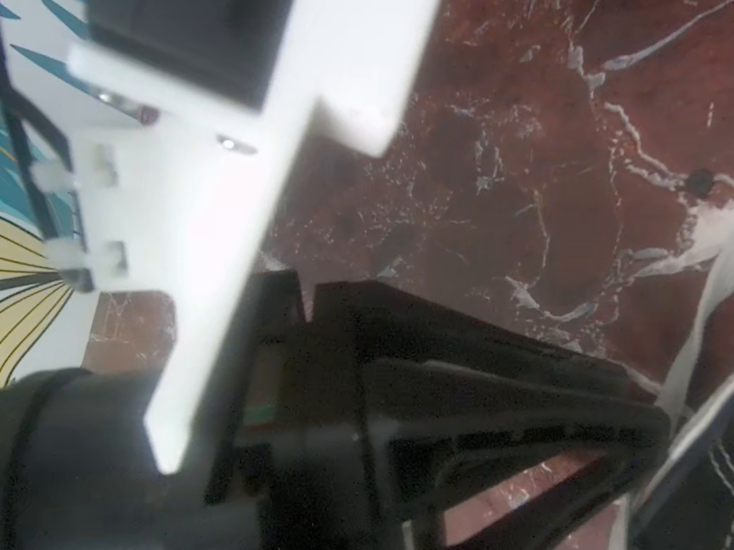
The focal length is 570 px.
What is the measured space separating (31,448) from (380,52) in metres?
0.095

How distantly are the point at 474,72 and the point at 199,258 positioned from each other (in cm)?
17.4

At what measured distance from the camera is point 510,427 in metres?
0.114

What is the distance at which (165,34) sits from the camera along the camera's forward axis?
94 millimetres

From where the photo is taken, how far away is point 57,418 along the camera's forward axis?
0.132 meters

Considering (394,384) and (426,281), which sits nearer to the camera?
(394,384)

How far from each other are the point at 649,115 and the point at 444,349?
0.330ft

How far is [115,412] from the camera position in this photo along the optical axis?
13.0cm

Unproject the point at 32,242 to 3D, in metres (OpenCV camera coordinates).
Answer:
(-0.289, -0.023, 0.628)

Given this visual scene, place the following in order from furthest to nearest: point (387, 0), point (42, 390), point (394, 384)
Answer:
point (42, 390), point (394, 384), point (387, 0)

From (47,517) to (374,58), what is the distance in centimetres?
9.5

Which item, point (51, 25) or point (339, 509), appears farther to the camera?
point (51, 25)

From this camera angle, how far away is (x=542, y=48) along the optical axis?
0.218 m

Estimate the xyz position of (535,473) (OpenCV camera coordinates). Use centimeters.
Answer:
(5.6, 6.2, 18.2)

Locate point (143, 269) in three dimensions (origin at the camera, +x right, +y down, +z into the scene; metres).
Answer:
(-0.041, 0.000, 0.129)

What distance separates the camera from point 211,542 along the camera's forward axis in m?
0.088

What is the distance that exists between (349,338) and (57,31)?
0.582 m

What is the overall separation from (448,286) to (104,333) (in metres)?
0.418

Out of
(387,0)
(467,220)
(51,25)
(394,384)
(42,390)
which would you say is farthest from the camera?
(51,25)

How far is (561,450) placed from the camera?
12.1 centimetres

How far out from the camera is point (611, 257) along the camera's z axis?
0.175 metres

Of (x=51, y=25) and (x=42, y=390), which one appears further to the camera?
(x=51, y=25)

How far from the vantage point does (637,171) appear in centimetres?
17.3
